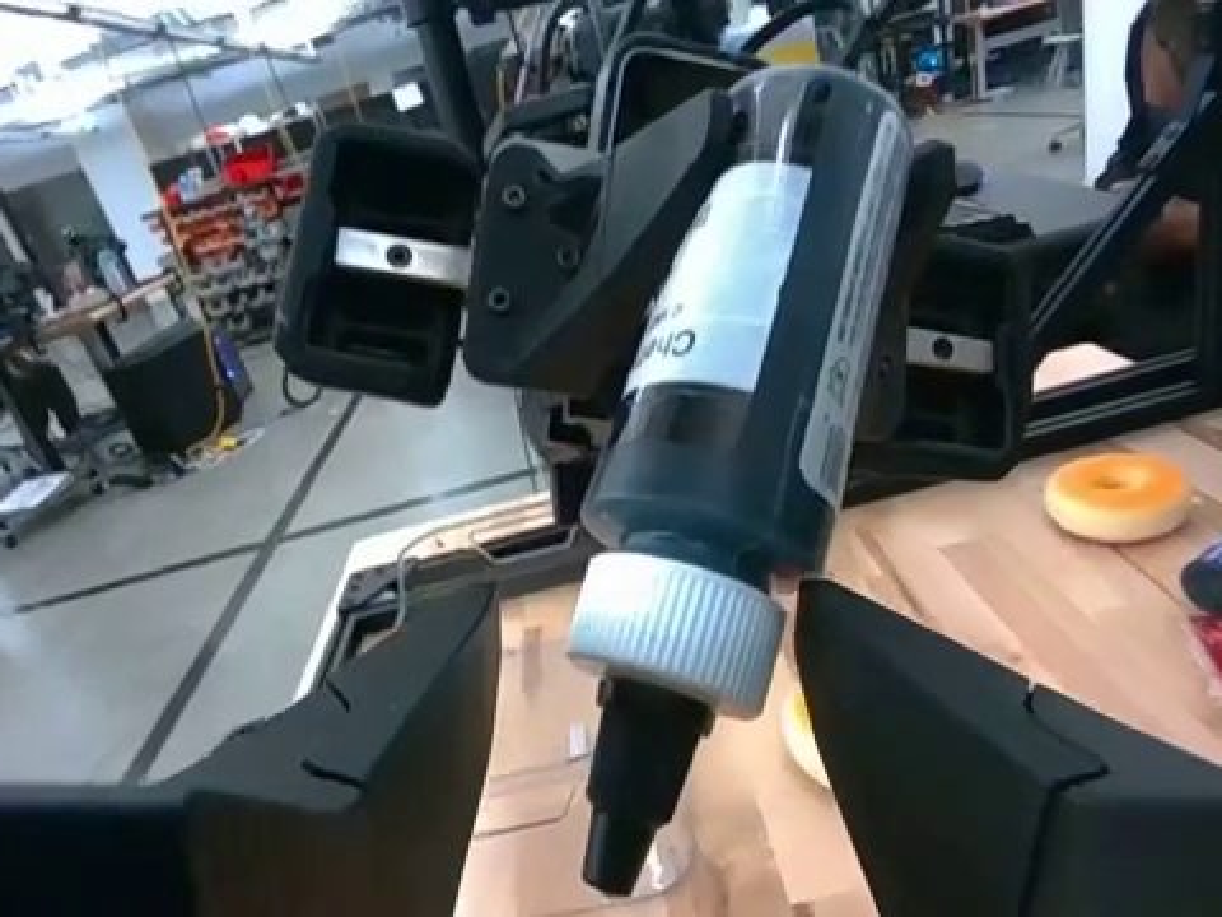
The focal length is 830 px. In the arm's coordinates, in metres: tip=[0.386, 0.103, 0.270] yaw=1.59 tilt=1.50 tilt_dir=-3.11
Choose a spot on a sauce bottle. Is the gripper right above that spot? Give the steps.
Sauce bottle: at (749, 411)
Where the gripper would land: (653, 610)
Offset right in the picture ≈ 0.019 m
Offset up in the picture ≈ 0.004 m
Picture right, in the arm's axes = (cos(yaw), sin(yaw)) = (cos(1.59), sin(1.59)) = (-0.019, 1.000)
Picture up, in the arm's axes = (-sin(yaw), cos(yaw)) = (-1.000, -0.019)
Move = offset right × picture right + offset up × picture up = 0.019 × (-0.019, 1.000) + 0.004 × (-1.000, -0.019) = (-0.004, 0.019) m
New position = tip + move = (0.386, 0.103) + (-0.004, 0.019) = (0.382, 0.122) m
Distance to move = √((-0.004)² + 0.019²) = 0.019 m
Lined up (within 0.02 m)? 0.019 < 0.02, so yes
